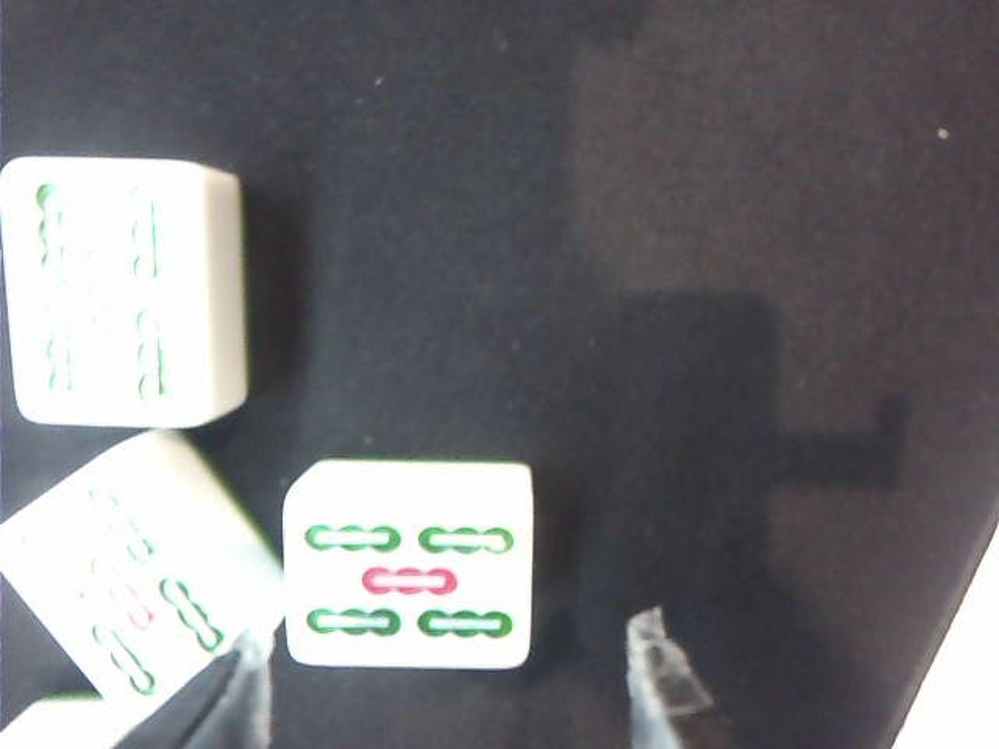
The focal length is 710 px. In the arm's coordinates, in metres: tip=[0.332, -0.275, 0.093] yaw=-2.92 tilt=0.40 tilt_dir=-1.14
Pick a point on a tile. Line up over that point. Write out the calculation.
Tile: pixel (411, 562)
Going straight down, the gripper lands at: (481, 556)
Error right in the image ~ -0.014 m
Error up in the image ~ -0.001 m
Image right, in the arm's axes = (cos(yaw), sin(yaw)) = (cos(-2.92), sin(-2.92)) = (-0.976, -0.220)
Image up, in the arm's axes = (-sin(yaw), cos(yaw)) = (0.220, -0.976)
Move = error right * image right + error up * image up = -0.014 * (-0.976, -0.220) + (-0.001) * (0.220, -0.976) = (0.013, 0.004) m
New position = tip + move = (0.332, -0.275) + (0.013, 0.004) = (0.345, -0.271) m
Length of the move = sqrt(0.013**2 + 0.004**2) = 0.014 m
Lined up before the move (within 0.02 m)? 0.014 < 0.02, so yes
